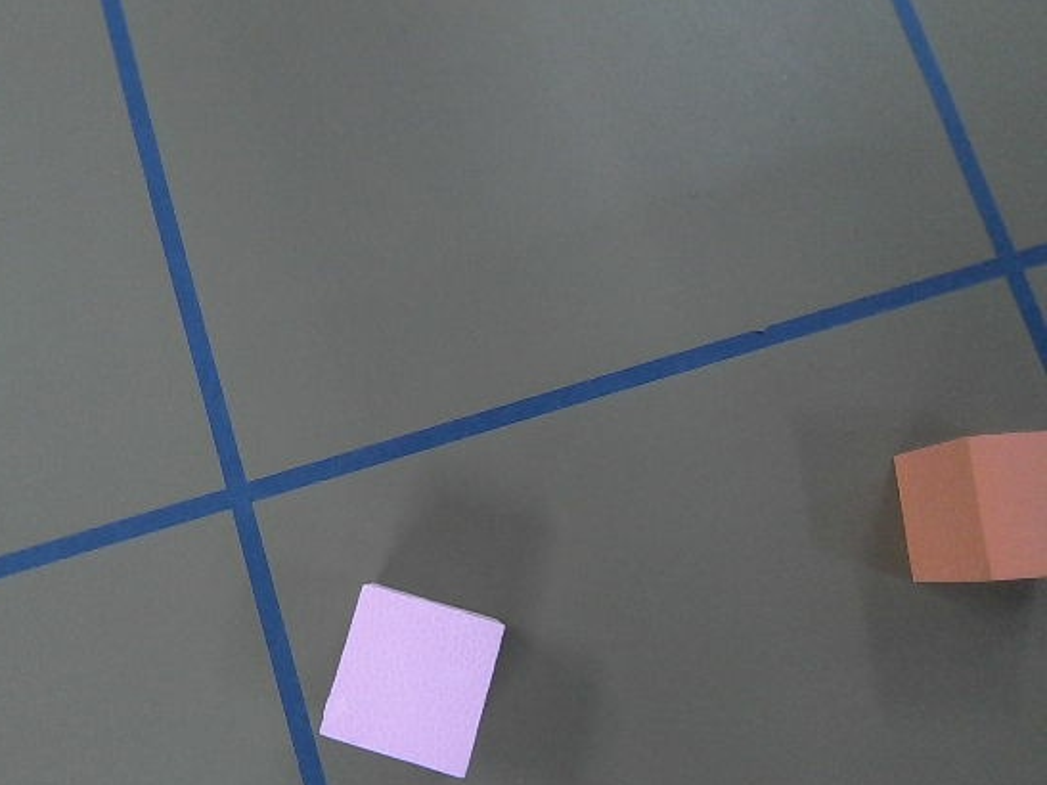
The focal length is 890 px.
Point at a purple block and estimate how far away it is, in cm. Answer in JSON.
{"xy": [416, 669], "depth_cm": 35.3}
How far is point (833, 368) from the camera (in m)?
0.441
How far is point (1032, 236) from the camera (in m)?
0.452
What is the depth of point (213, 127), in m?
0.459
